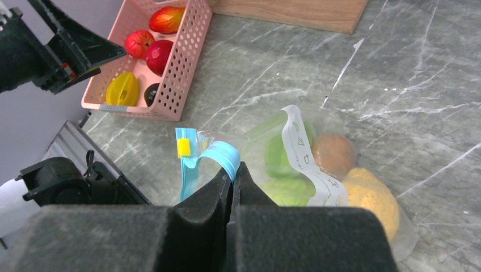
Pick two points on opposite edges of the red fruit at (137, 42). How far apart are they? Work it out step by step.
Actual span ≈ 6.5 cm
Edge pixels: (131, 55), (145, 30)
Span in pixels = √((145 - 131)² + (55 - 30)²) = 29 px
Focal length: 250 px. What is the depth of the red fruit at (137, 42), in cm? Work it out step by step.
Distance from the camera = focal length × actual span / span in pixels = 250 × 6.5 / 29 = 56.0 cm
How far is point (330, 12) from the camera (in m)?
0.42
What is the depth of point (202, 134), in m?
0.46
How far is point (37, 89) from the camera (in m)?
0.57
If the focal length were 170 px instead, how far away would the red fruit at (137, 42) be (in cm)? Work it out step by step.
Distance from the camera = focal length × actual span / span in pixels = 170 × 6.5 / 29 = 38.1 cm
